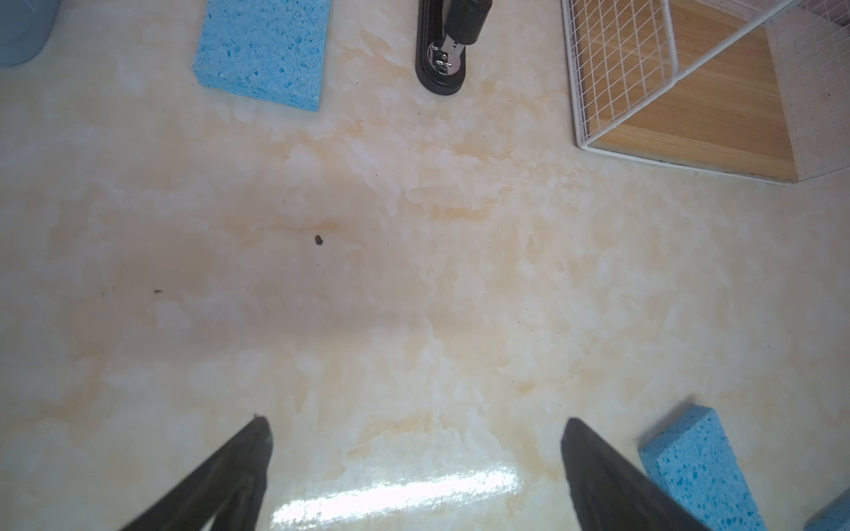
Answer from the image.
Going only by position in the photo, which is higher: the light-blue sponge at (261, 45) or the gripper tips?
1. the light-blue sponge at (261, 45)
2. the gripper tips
1
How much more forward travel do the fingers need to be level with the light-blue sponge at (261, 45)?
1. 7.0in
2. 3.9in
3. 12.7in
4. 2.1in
1
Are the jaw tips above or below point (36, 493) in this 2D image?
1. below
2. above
2
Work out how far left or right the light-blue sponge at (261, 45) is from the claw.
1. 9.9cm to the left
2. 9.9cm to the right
1
